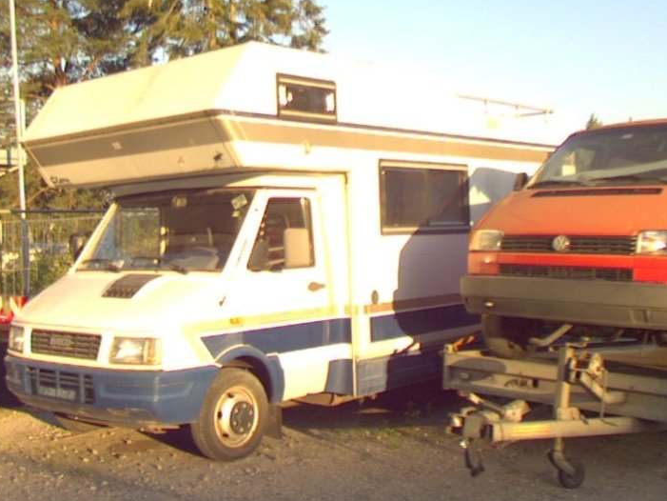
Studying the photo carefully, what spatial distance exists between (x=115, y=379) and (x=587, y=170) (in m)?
3.91

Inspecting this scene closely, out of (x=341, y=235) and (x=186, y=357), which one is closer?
(x=186, y=357)

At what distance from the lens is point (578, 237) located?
6.58 metres

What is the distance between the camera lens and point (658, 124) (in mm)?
7425

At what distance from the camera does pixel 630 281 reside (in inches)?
251

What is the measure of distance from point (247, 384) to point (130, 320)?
3.27 ft

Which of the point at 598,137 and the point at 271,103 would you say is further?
the point at 598,137

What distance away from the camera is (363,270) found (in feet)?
25.2

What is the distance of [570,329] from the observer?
716 cm

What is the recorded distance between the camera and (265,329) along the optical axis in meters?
7.07

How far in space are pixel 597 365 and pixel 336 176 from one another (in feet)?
7.86

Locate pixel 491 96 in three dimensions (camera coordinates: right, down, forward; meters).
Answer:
(1.49, -1.44, 9.55)

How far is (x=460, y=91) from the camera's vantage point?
916 cm

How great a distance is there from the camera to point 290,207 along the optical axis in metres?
8.02

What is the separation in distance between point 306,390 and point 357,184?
5.34ft

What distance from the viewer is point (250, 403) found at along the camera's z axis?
6884mm

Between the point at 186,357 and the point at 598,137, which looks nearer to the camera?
the point at 186,357

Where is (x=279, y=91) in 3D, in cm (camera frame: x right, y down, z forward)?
(-40, -110, 684)

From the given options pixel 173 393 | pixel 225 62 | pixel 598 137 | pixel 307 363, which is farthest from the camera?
pixel 598 137

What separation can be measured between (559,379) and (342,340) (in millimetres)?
1720

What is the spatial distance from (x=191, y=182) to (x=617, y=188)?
311 cm

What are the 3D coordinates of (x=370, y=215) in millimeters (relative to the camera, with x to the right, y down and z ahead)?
(280, -267, 7717)

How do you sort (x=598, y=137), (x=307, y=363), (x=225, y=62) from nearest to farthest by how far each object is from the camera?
1. (x=225, y=62)
2. (x=307, y=363)
3. (x=598, y=137)
